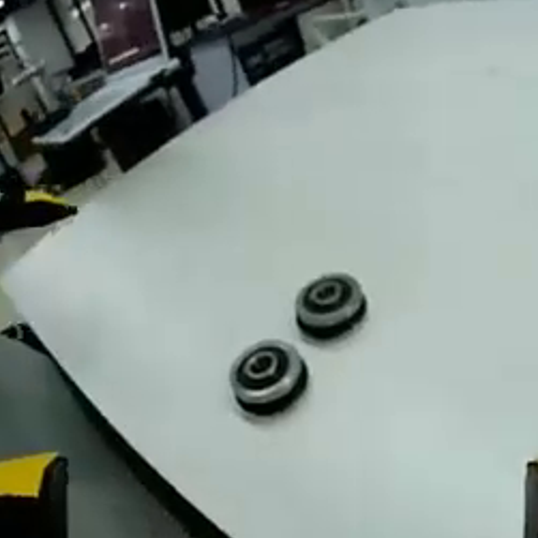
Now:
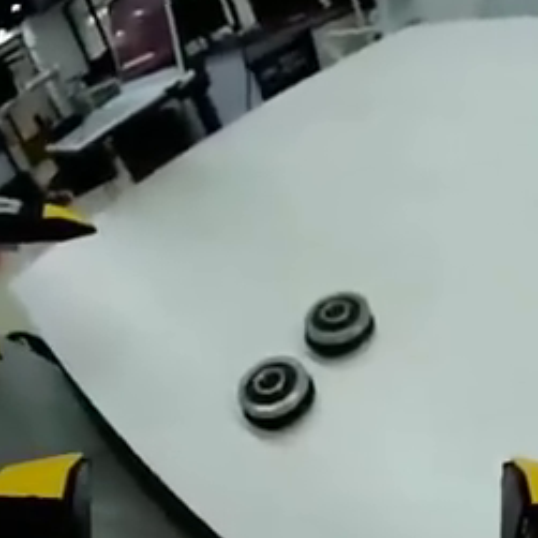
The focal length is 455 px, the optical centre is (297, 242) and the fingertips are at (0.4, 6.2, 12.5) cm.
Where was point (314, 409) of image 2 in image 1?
[307, 393]
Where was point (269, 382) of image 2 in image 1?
[260, 366]
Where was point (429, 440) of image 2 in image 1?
[426, 423]
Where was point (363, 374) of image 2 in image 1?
[357, 356]
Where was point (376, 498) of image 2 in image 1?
[373, 484]
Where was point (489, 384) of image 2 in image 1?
[486, 366]
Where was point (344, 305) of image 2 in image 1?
[334, 286]
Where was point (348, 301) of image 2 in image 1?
[339, 282]
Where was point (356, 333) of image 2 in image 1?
[348, 314]
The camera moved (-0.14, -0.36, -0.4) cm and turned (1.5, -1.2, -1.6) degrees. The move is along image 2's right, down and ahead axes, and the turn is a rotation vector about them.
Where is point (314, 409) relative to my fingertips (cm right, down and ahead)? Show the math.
Match in image 1: (307, 393)
Lens distortion: small
Without the rotation = (307, 393) rotated by (-1.5, 1.2, 1.6) degrees = (312, 407)
Shift in x = 312 - 314 = -2 px, too small to triangulate
Depth ≈ 24.4 cm
Right of the camera ≈ 0.9 cm
Down from the camera ≈ 9.4 cm
Offset = (right, down, depth) - fingertips = (0.9, 9.4, 24.4) - (0.4, 6.2, 12.5) = (0.5, 3.2, 11.9) cm
Between the fingers? no
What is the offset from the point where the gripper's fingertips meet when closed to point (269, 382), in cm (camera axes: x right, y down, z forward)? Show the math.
Match in image 1: (260, 366)
Lens distortion: small
Without the rotation = (260, 366) rotated by (-1.5, 1.2, 1.6) degrees = (266, 378)
Shift in y = 378 - 382 = -4 px, too small to triangulate
Depth ≈ 24.7 cm
Right of the camera ≈ -1.6 cm
Down from the camera ≈ 7.9 cm
Offset = (right, down, depth) - fingertips = (-1.6, 7.9, 24.7) - (0.4, 6.2, 12.5) = (-2.0, 1.7, 12.2) cm
Between the fingers? no
